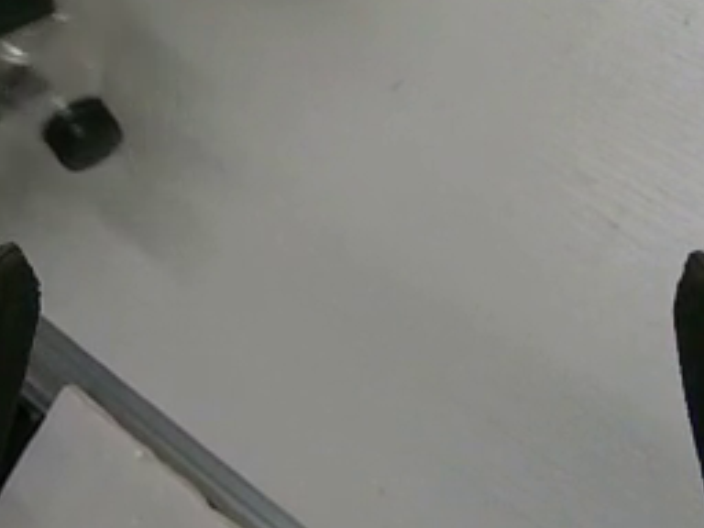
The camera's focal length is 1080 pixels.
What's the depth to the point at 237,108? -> Approximately 0.552 m
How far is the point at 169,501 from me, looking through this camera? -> Approximately 0.547 m
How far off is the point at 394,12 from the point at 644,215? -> Approximately 0.158 m
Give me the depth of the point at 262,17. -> Approximately 0.551 m
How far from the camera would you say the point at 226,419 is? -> Approximately 0.544 m
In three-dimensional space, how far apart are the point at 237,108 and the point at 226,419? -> Approximately 0.156 m
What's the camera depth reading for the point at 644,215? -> Approximately 0.473 m
